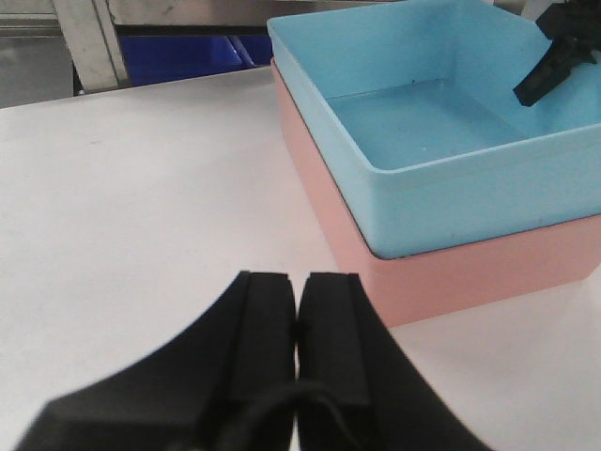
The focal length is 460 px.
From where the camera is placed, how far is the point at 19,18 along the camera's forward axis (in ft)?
1.893

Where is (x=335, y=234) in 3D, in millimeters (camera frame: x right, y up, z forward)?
(36, -23, 374)

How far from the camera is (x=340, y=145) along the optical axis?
29.4 cm

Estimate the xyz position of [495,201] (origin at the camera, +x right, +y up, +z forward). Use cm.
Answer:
(12.4, 0.2, 28.4)

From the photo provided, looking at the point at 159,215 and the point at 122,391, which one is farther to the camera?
the point at 159,215

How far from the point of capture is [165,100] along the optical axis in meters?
0.589

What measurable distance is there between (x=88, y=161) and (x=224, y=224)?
0.181m

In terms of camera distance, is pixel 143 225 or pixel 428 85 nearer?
pixel 143 225

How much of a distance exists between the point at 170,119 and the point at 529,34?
0.391 m

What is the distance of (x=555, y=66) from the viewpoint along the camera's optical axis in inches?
15.37

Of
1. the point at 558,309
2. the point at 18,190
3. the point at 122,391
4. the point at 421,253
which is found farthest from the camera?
the point at 18,190

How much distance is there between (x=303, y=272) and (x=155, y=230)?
147 mm

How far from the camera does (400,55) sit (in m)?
0.548

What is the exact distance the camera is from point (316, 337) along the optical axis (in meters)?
0.090

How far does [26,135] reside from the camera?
1.753 ft

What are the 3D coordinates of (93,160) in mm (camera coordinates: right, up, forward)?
(-214, 49, 506)

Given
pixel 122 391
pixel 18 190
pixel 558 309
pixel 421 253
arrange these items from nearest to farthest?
pixel 122 391 → pixel 421 253 → pixel 558 309 → pixel 18 190

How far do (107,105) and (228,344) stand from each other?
1.835 feet

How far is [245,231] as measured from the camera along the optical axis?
0.432m

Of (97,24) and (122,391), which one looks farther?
(97,24)

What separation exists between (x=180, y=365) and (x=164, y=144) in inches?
18.85

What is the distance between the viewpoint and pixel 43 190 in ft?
1.553

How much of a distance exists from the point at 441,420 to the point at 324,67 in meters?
0.504
